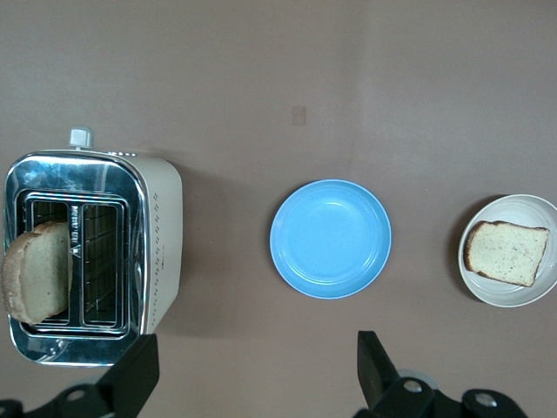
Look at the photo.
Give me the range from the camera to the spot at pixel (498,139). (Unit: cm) 56.1 cm.
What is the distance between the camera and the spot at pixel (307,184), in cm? 55.4 cm.
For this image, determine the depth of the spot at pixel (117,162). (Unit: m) 0.358 m.
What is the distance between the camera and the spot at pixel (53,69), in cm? 50.7 cm.
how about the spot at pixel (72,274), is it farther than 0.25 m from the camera Yes.
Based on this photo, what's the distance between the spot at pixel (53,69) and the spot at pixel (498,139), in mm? 718 mm.
